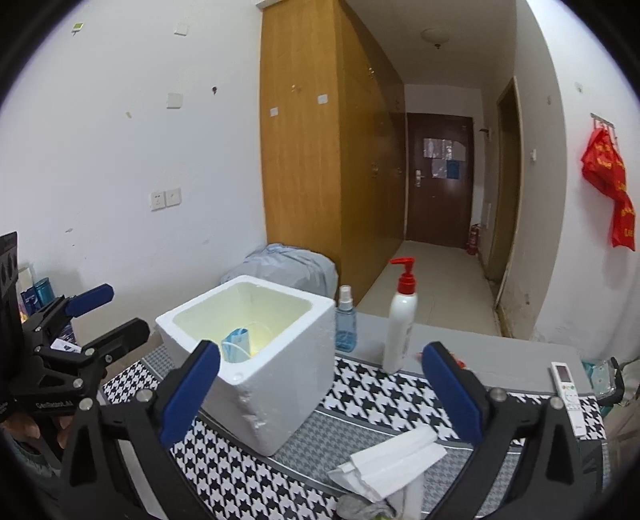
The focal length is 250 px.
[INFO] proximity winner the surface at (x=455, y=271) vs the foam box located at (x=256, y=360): the foam box located at (x=256, y=360)
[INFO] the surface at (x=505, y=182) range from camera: 1.86 m
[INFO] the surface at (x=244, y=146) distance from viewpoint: 1.37 m
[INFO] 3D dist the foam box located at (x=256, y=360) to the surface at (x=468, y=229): 3.83 m
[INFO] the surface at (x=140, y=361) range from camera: 0.39 m
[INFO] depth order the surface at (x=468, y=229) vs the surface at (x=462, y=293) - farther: the surface at (x=468, y=229)
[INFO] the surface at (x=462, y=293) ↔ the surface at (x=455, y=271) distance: 0.56 m
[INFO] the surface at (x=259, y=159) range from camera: 1.52 m
